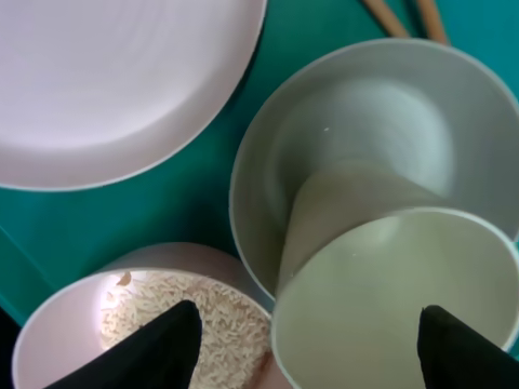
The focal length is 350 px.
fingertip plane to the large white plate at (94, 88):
3.4 inches.
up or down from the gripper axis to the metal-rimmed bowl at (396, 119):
Up.
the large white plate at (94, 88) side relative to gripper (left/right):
Left.
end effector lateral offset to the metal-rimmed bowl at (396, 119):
1.6 inches right.
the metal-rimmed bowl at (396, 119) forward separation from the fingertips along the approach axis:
3.6 inches.
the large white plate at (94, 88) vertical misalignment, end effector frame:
1.9 inches up.
